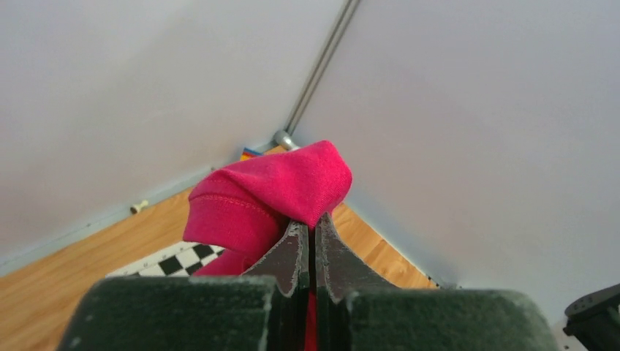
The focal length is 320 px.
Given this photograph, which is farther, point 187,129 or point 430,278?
point 430,278

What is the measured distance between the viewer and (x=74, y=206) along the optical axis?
55.8 centimetres

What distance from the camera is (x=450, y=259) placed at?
945 millimetres

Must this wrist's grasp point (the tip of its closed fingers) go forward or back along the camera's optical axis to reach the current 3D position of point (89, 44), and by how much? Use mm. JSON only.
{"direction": "forward", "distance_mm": 244}

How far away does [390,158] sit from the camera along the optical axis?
0.92 m

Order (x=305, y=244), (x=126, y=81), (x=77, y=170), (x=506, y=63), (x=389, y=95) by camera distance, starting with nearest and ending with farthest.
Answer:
(x=305, y=244)
(x=126, y=81)
(x=77, y=170)
(x=506, y=63)
(x=389, y=95)

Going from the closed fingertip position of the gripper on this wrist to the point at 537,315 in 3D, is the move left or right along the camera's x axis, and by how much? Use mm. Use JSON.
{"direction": "right", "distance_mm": 25}

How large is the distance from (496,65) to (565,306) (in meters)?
0.65

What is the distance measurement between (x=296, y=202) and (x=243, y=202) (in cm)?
2.4

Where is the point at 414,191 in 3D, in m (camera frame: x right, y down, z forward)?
(0.287, 0.037, 0.922)

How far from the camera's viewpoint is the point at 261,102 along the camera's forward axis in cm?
82.5

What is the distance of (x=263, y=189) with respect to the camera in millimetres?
132

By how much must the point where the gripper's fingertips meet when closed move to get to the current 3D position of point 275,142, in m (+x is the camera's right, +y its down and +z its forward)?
(-0.134, -0.136, 0.909)

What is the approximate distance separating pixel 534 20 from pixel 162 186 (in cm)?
87.6

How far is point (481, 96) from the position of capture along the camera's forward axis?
2.416 ft

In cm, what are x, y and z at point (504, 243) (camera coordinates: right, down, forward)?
(50.5, 17.3, 84.1)

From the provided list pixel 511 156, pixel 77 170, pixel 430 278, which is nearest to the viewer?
pixel 77 170

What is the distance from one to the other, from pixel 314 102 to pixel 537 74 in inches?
22.72

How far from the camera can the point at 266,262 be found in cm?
8.6

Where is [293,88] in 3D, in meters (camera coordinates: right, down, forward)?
(-0.065, -0.260, 0.917)

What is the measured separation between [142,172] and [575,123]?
911 mm

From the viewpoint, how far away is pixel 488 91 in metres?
0.72

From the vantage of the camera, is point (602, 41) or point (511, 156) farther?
point (511, 156)

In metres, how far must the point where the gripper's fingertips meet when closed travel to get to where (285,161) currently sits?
0.03

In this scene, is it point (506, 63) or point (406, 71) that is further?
point (406, 71)

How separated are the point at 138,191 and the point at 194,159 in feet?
0.48

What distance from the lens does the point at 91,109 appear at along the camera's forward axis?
1.497 ft
